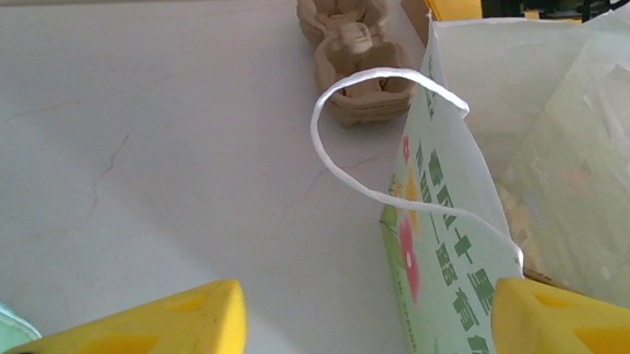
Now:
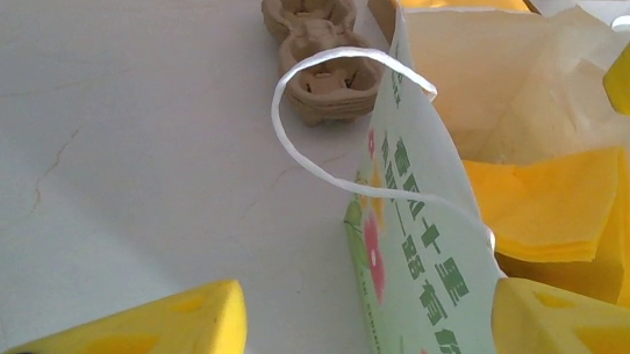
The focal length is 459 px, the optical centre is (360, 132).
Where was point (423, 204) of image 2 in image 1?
[455, 217]
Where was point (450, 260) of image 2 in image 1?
[481, 271]
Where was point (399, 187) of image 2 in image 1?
[433, 197]
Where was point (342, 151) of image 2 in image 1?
[377, 152]
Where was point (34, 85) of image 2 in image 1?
[88, 93]
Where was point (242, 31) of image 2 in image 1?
[278, 35]
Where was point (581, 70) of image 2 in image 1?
[616, 77]
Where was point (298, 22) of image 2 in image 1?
[332, 25]
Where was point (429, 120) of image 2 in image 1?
[460, 136]
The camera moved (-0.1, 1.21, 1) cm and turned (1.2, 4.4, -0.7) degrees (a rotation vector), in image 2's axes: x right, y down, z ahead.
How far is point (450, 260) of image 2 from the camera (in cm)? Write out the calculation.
Match in image 1: (481, 271)
Lens distortion: small
With the camera's turn undone = (481, 271) rotated by (-1.2, -4.4, 0.7) degrees = (443, 280)
Parallax in y = 280 - 260 = 20 px
Pixels from centre = 280 - 132 = 148 px
Depth = (focal length * move down - pixels from centre * move ahead) / parallax = (459 * 1.21 - 148 * 1) / 20 = (555.39 - 148) / 20 = 407.39 / 20 = 20.4 cm
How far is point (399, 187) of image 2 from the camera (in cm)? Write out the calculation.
Match in image 1: (433, 197)
Lens distortion: small
With the camera's turn undone = (433, 197) rotated by (-1.2, -4.4, 0.7) degrees = (397, 207)
Parallax in y = 207 - 187 = 20 px
Pixels from centre = 207 - 132 = 75 px
Depth = (focal length * move down - pixels from centre * move ahead) / parallax = (459 * 1.21 - 75 * 1) / 20 = (555.39 - 75) / 20 = 480.39 / 20 = 24.0 cm
